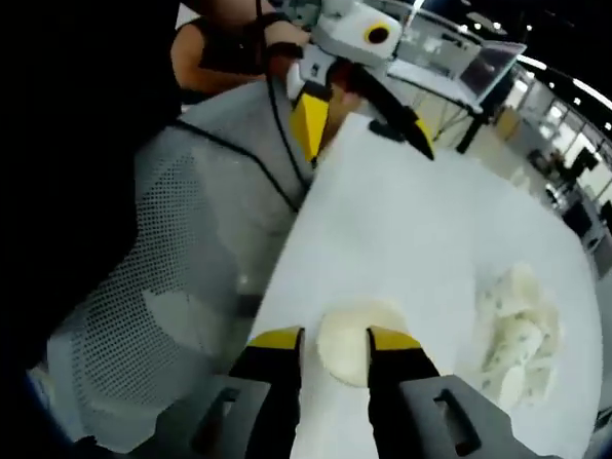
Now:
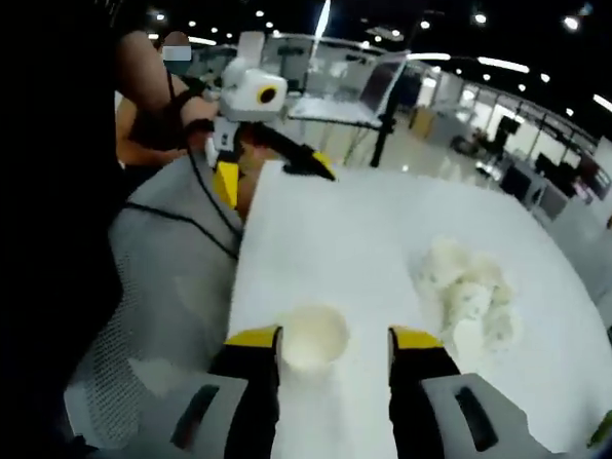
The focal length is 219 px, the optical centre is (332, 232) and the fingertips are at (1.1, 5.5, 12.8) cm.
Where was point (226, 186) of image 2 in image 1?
[307, 124]
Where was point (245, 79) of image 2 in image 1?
[353, 10]
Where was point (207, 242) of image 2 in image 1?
[267, 184]
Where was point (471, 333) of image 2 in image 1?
[516, 382]
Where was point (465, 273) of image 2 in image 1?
[529, 310]
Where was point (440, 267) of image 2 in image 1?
[510, 294]
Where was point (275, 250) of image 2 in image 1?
[344, 213]
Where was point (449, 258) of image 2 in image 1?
[522, 288]
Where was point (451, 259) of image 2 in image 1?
[523, 290]
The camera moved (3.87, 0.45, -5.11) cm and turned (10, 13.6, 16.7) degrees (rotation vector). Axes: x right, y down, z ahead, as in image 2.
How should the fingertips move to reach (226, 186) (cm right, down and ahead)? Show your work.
Match in image 1: (307, 124)
Lens distortion: too large to triangulate
Estimated depth ≈ 18.9 cm
Right of the camera ≈ -10.2 cm
Down from the camera ≈ -4.5 cm
Offset = (right, down, depth) - fingertips = (-10.2, -4.5, 18.9) - (1.1, 5.5, 12.8) = (-11.3, -10.0, 6.1) cm
Between the fingers? no
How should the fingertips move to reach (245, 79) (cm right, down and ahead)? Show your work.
Match in image 1: (353, 10)
Lens distortion: too large to triangulate
Estimated depth ≈ 18.3 cm
Right of the camera ≈ -9.6 cm
Down from the camera ≈ -16.9 cm
Offset = (right, down, depth) - fingertips = (-9.6, -16.9, 18.3) - (1.1, 5.5, 12.8) = (-10.7, -22.4, 5.5) cm
Between the fingers? no
